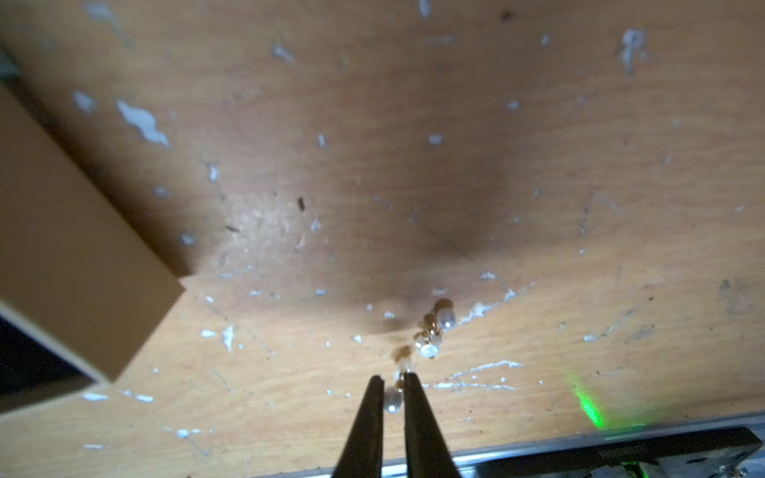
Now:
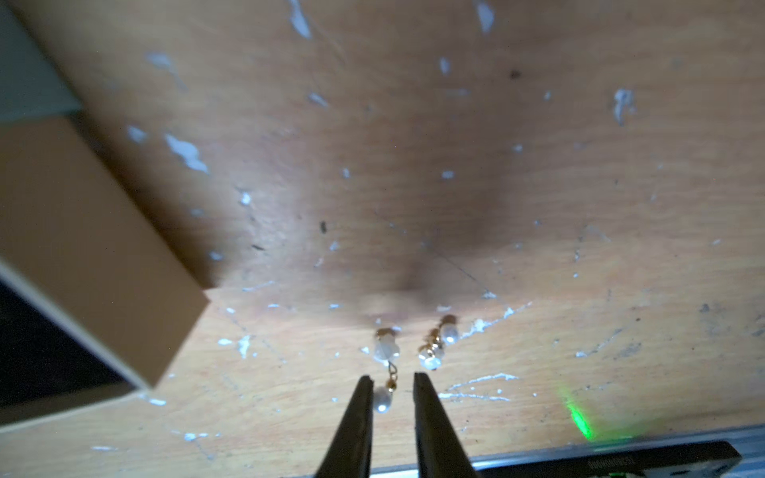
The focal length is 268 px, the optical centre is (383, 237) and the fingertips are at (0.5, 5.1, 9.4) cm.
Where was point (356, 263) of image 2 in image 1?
[341, 243]
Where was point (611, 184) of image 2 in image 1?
[620, 145]
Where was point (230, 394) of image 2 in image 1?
[220, 389]
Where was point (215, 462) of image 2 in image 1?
[211, 459]
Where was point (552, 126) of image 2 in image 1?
[551, 78]
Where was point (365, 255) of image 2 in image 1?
[350, 235]
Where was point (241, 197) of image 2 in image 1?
[208, 172]
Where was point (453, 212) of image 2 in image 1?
[443, 182]
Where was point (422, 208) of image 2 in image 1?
[408, 180]
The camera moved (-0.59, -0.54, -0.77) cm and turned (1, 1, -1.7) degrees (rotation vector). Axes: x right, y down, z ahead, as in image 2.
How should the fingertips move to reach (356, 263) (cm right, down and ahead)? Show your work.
Same point in image 1: (341, 243)
Lens distortion: small
Without the rotation = (341, 243) rotated by (-1, -1, 1.7) degrees = (336, 246)
Shift in x = 336 − 356 = -20 px
Pixels from centre = 336 − 383 = -47 px
Depth = (focal length × move right − pixels from centre × move ahead) ÷ shift = (268 × (-0.59) − (-47) × (-0.77)) ÷ (-20) = (-158.12 − 36.19) ÷ (-20) = -194.31 ÷ (-20) = 9.7 cm
Right of the camera = (x − centre x) × depth ÷ focal length = (356 − 383) × 9.7 ÷ 268 = -1.0 cm
Down from the camera = (y − centre y) × depth ÷ focal length = (263 − 237) × 9.7 ÷ 268 = 0.9 cm
From the fingertips = (right, down, depth) − fingertips = (-1.0, 0.9, 9.7) − (0.5, 5.1, 9.4) = (-1.5, -4.2, 0.3) cm
If I closed now, would that point be between the fingertips? no
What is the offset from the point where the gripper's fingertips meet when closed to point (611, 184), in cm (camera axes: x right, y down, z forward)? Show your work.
Same point in image 1: (620, 145)
Lens distortion: small, but non-square pixels can throw off triangulation
Depth by eye ≈ 8.7 cm
Right of the camera = (x − centre x) × depth ÷ focal length = (611 − 383) × 8.7 ÷ 268 = 7.4 cm
Down from the camera = (y − centre y) × depth ÷ focal length = (184 − 237) × 8.7 ÷ 268 = -1.7 cm
From the fingertips = (right, down, depth) − fingertips = (7.4, -1.7, 8.7) − (0.5, 5.1, 9.4) = (6.9, -6.8, -0.7) cm
If I closed now, would that point be between the fingertips? no
